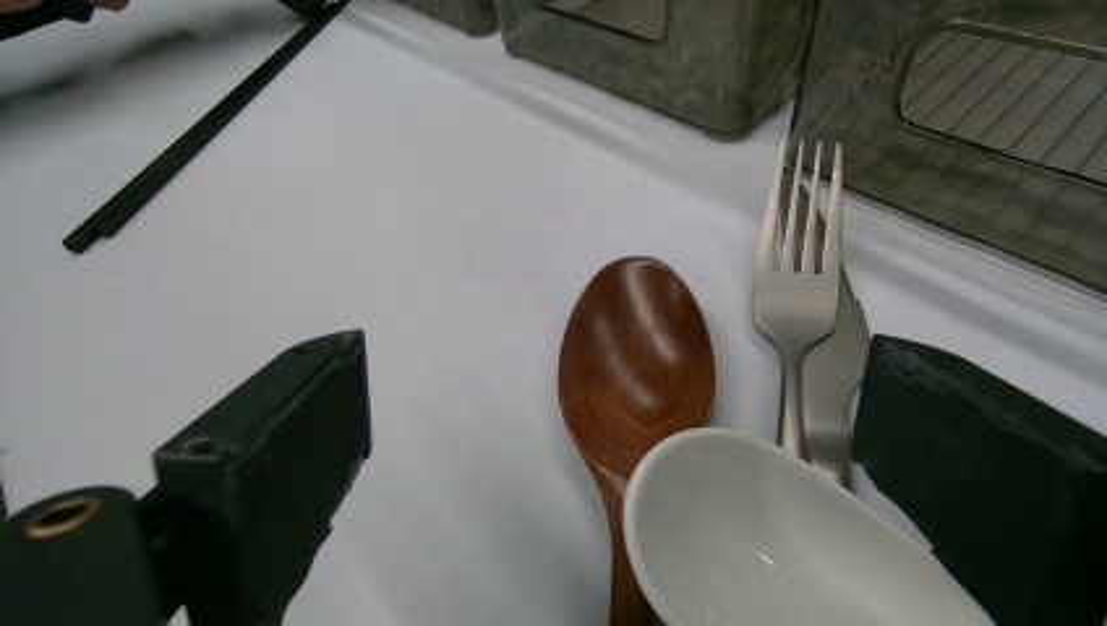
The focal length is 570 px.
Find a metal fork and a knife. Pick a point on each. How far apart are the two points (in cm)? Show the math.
Metal fork: pixel (797, 280), depth ≈ 16.6 cm
Knife: pixel (836, 358), depth ≈ 15.1 cm
Difference across the image ≈ 2.2 cm
Depth difference = 16.6 - 15.1 = 1.5 cm
Distance = √(difference across the image² + depth difference²) = √(2.2² + 1.5²) = 2.7 cm
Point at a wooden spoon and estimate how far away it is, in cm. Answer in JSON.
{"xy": [635, 371], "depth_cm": 14.6}
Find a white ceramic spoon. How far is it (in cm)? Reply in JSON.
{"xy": [763, 551], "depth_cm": 11.0}
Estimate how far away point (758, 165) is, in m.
0.21
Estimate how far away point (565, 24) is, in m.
0.25
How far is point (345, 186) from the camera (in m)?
0.24
